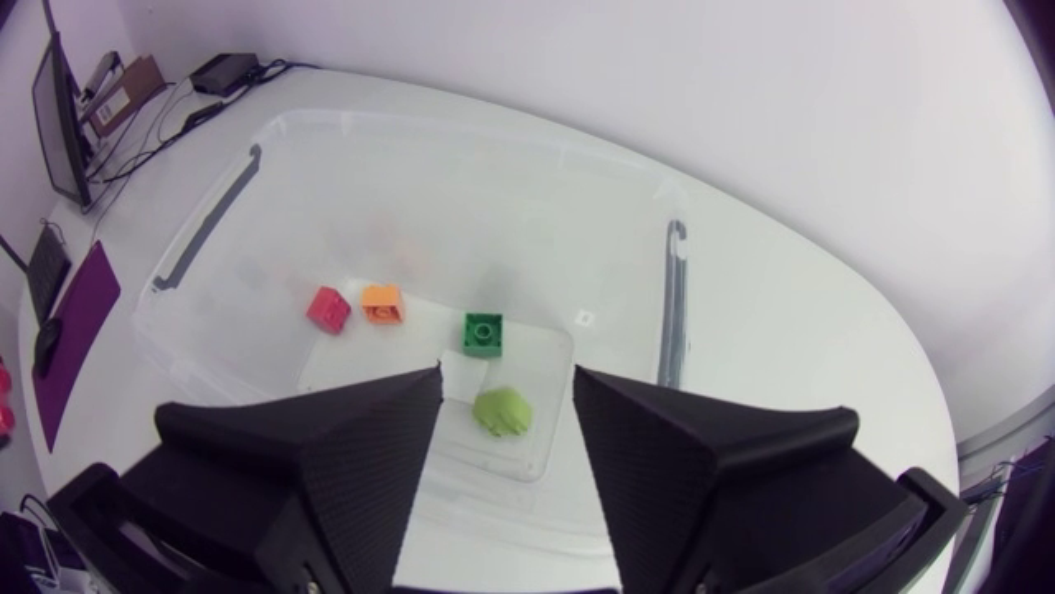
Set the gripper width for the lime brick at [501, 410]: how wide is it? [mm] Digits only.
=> 46
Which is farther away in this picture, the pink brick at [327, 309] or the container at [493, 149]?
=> pink brick
